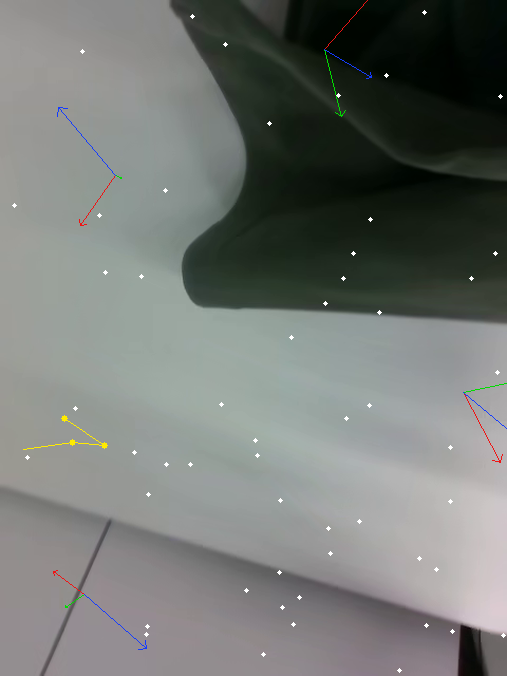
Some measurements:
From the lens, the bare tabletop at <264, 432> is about 462 mm away.
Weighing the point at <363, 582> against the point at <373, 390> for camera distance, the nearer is the point at <373, 390>.
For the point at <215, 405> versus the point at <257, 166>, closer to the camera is the point at <257, 166>.
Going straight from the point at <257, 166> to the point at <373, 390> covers 172 mm.
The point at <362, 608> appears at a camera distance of 690 mm.
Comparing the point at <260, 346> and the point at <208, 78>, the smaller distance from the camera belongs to the point at <208, 78>.
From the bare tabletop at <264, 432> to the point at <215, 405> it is 42 mm.
